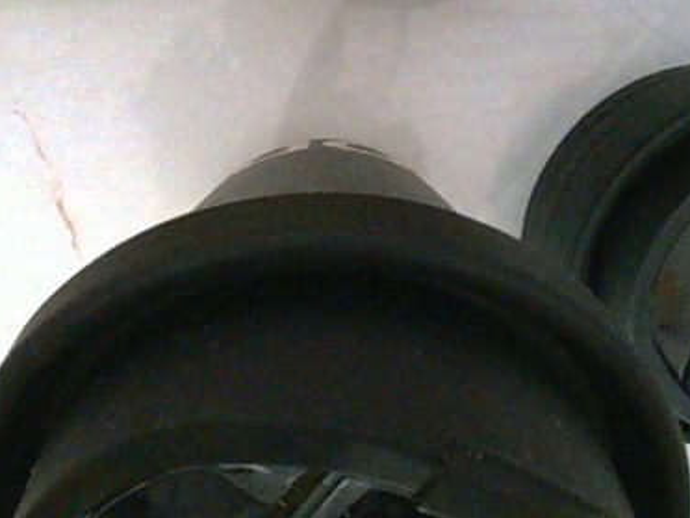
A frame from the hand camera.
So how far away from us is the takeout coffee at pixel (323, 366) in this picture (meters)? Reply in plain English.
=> The takeout coffee at pixel (323, 366) appears at a camera distance of 0.071 meters.
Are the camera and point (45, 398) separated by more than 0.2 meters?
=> no
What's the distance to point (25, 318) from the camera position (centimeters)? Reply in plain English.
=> The distance from the camera to point (25, 318) is 19.4 centimeters.
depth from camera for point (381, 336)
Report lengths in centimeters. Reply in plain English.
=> Point (381, 336) lies at roughly 7.6 centimeters from the camera.
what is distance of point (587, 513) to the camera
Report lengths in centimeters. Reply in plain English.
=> Looking through the camera, point (587, 513) is about 6.7 centimeters away.
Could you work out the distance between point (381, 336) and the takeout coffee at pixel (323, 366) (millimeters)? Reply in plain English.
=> As the crow flies, point (381, 336) to the takeout coffee at pixel (323, 366) is 8 millimeters.
